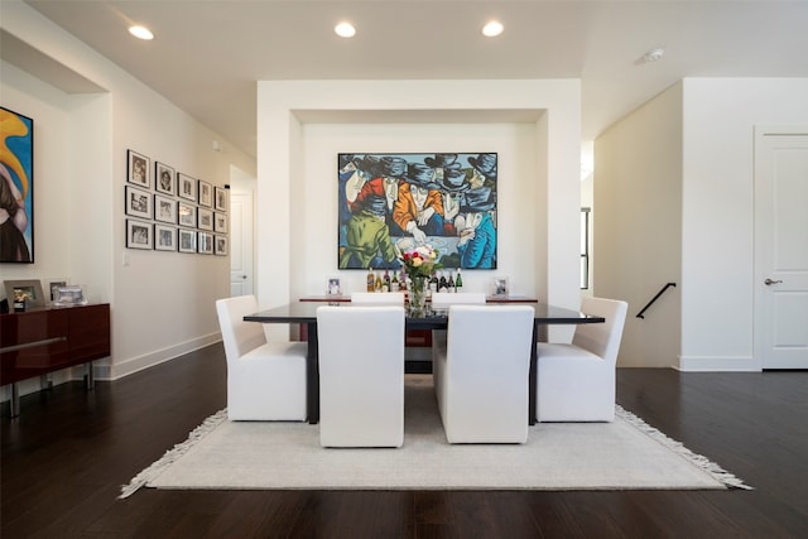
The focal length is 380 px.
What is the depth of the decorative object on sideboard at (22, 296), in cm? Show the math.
Endpoints: (6, 297), (43, 291)
True size ≈ 28.2 cm
Size in pixels = √((43 − 6)² + (297 − 291)²) = 37 px
Depth = focal length × true size / size in pixels = 380 × 28.2 / 37 = 289.6 cm
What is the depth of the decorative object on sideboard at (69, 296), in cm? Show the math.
Endpoints: (51, 301), (87, 301)
True size ≈ 29.0 cm
Size in pixels = 87 − 51 = 36 px
Depth = focal length × true size / size in pixels = 380 × 29.0 / 36 = 306.1 cm
